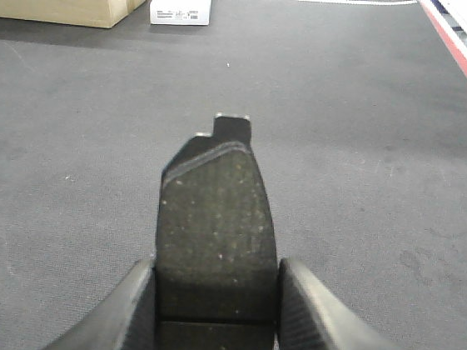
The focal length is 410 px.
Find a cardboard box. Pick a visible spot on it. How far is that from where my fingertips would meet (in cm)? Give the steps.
Where the fingertips would meet: at (218, 289), depth ≈ 12.0 cm
Cardboard box: at (165, 12), depth ≈ 95.6 cm
Forward = object depth - fingertip depth = 95.6 - 12.0 = 83.6 cm
Right of the fingertips ≈ -12.2 cm
Down from the fingertips ≈ -43.4 cm
Total distance = √(forward² + right² + down²) = √(83.6² + (-12.2)² + (-43.4)²) = 95.0 cm
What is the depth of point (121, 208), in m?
0.488
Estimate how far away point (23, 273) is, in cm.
41.5
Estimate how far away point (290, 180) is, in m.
0.533
